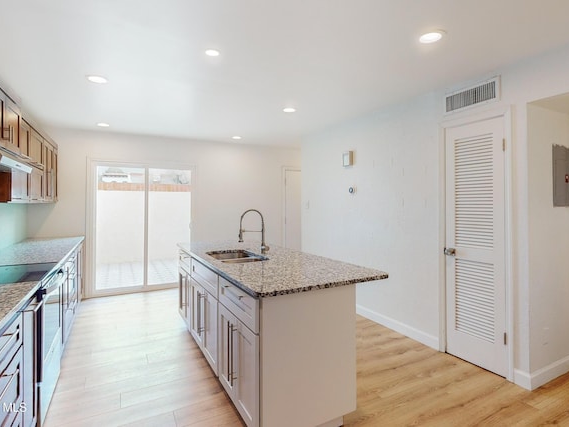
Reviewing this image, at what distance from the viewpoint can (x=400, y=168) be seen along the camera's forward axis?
3.47m

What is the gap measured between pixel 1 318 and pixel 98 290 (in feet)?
12.9

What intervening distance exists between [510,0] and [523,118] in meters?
0.99

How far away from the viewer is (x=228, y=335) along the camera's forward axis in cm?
212

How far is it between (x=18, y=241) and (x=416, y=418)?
4.62 meters

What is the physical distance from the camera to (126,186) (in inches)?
196

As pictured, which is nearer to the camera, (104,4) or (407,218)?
(104,4)

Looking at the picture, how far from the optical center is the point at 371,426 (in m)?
2.00

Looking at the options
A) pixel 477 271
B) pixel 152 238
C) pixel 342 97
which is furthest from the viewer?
pixel 152 238

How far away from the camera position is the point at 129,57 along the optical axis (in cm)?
239

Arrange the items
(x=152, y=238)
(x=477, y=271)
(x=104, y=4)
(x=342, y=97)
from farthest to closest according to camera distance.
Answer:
(x=152, y=238) → (x=342, y=97) → (x=477, y=271) → (x=104, y=4)

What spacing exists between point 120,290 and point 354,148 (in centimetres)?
407

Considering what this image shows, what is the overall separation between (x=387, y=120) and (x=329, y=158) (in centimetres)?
111

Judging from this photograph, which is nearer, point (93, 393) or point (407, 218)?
point (93, 393)

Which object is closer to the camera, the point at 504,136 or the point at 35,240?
the point at 504,136

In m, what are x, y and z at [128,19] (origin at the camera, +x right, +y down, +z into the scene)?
(-0.94, -1.16, 1.90)

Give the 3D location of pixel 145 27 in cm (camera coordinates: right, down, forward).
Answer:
(-87, -117, 199)

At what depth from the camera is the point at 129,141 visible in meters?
4.94

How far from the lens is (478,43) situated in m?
2.21

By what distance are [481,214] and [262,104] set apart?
94.6 inches

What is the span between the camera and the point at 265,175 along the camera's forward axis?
6.06m

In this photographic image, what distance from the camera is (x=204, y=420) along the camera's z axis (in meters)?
2.03

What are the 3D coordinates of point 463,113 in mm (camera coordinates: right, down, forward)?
(1564, -875, 2842)
